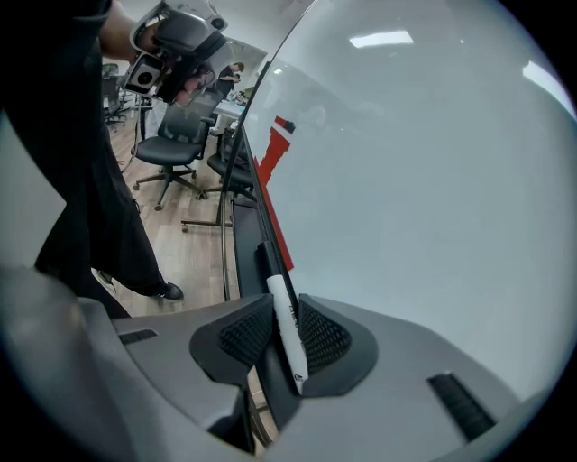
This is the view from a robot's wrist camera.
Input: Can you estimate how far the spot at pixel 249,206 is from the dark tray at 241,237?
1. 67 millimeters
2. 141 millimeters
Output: 1
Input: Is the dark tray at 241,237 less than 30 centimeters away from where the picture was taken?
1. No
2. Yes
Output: 2
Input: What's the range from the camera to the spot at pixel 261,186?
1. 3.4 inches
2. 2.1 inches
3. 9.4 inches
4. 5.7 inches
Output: 3
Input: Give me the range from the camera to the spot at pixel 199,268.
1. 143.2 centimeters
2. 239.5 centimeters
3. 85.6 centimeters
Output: 3
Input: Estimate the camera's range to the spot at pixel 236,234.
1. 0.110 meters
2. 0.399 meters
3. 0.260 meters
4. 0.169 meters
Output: 4
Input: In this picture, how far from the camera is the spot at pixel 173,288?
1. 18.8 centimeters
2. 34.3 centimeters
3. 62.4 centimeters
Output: 3
